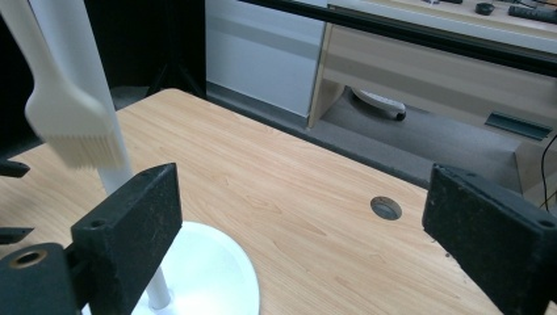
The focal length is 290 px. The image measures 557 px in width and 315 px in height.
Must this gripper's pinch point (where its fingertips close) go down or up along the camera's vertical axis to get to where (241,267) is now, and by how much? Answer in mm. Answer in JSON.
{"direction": "down", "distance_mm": 121}

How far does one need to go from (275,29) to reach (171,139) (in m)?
1.103

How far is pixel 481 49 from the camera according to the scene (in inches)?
33.26

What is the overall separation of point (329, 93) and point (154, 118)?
4.164 ft

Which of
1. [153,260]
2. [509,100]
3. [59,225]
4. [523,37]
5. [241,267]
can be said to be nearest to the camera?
[153,260]

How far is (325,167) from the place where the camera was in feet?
1.662

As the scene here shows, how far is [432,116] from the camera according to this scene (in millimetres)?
1856

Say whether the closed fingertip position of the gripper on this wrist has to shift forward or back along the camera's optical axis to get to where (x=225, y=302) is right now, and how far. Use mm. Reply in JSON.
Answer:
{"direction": "forward", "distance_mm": 193}

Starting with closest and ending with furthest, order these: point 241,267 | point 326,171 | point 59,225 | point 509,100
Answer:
point 241,267
point 59,225
point 326,171
point 509,100

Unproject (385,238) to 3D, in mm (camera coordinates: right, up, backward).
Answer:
(153, -113, -402)

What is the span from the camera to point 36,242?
34.5 cm

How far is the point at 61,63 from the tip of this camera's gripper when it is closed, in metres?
0.117

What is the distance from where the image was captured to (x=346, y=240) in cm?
39.2

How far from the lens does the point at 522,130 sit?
3.713 ft

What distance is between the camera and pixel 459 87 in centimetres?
116.5

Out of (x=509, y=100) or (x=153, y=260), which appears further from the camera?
(x=509, y=100)

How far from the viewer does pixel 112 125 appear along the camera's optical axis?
152 mm

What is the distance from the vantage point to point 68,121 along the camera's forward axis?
0.138 metres

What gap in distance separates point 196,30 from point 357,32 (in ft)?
2.534

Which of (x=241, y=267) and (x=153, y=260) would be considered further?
(x=241, y=267)

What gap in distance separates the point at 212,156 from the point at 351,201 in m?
0.246

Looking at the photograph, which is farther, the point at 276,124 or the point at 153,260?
the point at 276,124

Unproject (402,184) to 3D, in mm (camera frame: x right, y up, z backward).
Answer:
(217, -45, -492)

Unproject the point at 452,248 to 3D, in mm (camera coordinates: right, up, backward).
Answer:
(52, -27, -84)

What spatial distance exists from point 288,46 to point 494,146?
52.34 inches

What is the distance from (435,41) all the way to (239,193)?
82.0 cm

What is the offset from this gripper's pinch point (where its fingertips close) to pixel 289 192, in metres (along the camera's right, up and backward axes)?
(0.011, -0.046, -0.341)
